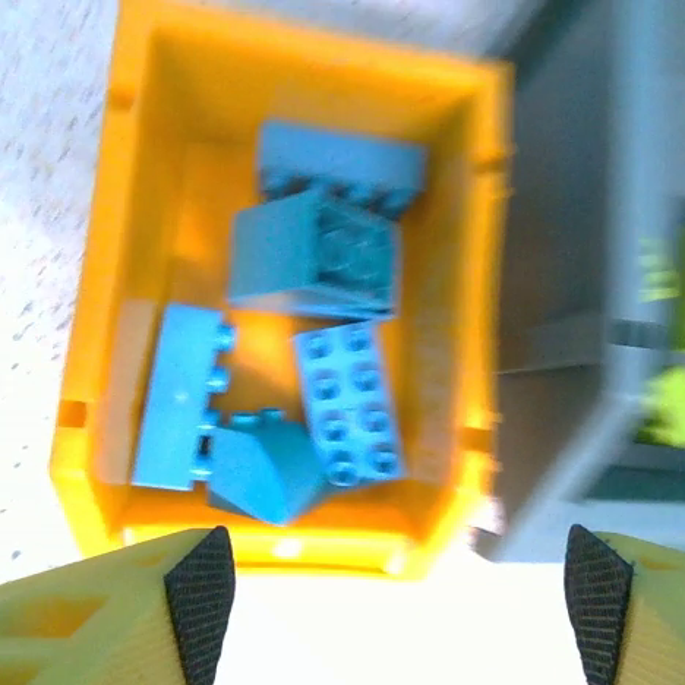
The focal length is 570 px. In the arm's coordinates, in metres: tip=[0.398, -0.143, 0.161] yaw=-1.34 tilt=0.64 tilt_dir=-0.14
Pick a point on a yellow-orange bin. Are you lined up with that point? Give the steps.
Yellow-orange bin: pixel (458, 293)
Spot straight below the gripper: (316, 483)
Gap right in the image ≈ 0.040 m
Gap up in the image ≈ 0.064 m
Image right, in the arm's axes = (cos(yaw), sin(yaw)) = (cos(-1.34), sin(-1.34)) = (0.229, -0.973)
Image up, in the arm's axes = (-sin(yaw), cos(yaw)) = (0.973, 0.229)
Move = gap right · image right + gap up · image up = 0.040 · (0.229, -0.973) + 0.064 · (0.973, 0.229) = (0.071, -0.024) m
Goal = tip + move = (0.398, -0.143) + (0.071, -0.024) = (0.469, -0.167) m
Length of the move = √(0.071² + (-0.024)²) = 0.075 m
Lined up (within 0.02 m)? 0.075 ≥ 0.02, so no
